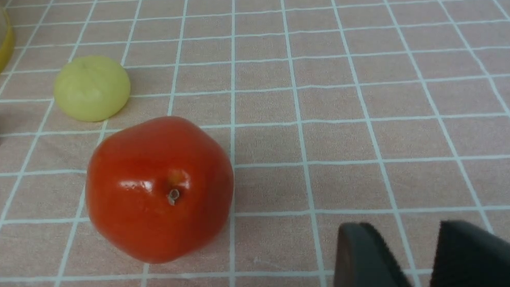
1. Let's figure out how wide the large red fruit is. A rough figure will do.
8cm
